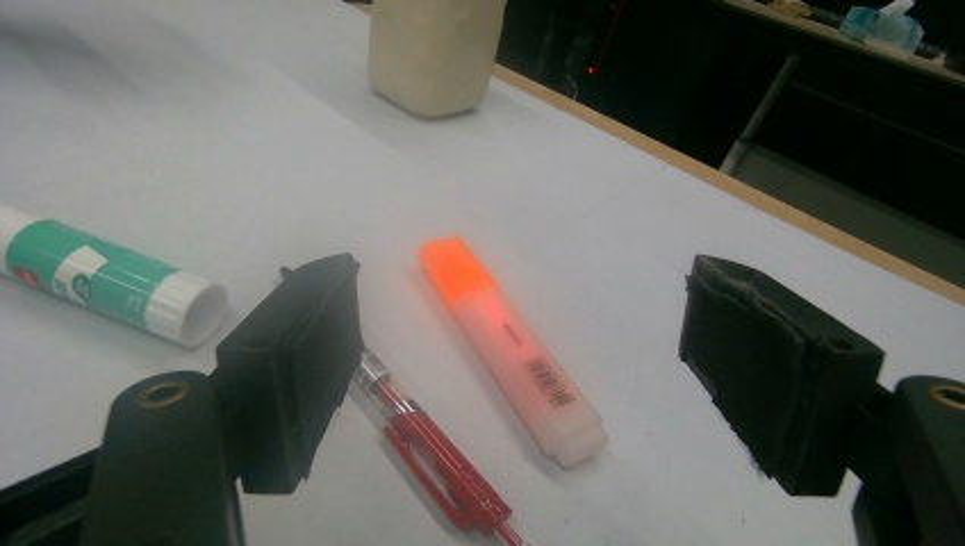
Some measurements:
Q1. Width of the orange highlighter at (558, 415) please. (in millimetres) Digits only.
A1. 23

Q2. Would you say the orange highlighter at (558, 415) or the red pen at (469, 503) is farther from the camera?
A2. orange highlighter

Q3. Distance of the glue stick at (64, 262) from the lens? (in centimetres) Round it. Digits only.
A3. 17

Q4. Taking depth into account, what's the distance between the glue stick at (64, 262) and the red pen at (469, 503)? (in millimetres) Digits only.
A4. 164

